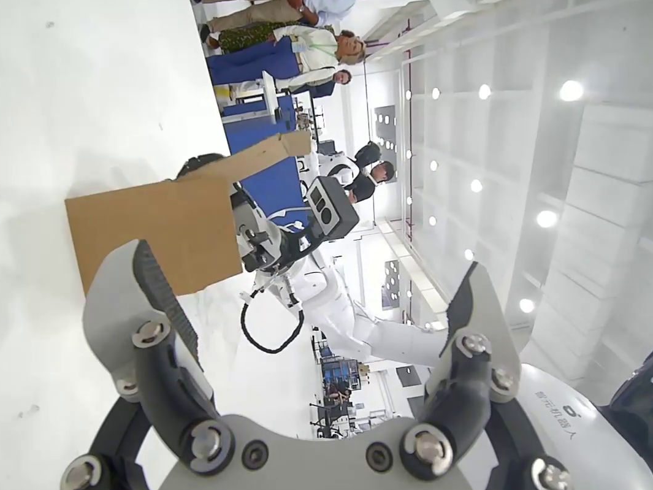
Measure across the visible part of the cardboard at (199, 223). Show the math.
Actual span ≈ 8.7 cm
Endpoints: (185, 176), (218, 281)
Span in pixels = √((218 - 185)² + (281 - 176)²) = 110 px
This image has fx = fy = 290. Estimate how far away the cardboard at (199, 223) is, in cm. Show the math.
Distance = focal length · actual span / span in pixels = 290 · 8.7 / 110 = 22.9 cm
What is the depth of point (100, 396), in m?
0.202
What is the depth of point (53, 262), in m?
0.182
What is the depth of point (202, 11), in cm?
287.2
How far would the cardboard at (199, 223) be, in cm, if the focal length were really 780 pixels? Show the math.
Distance = focal length · actual span / span in pixels = 780 · 8.7 / 110 = 61.7 cm
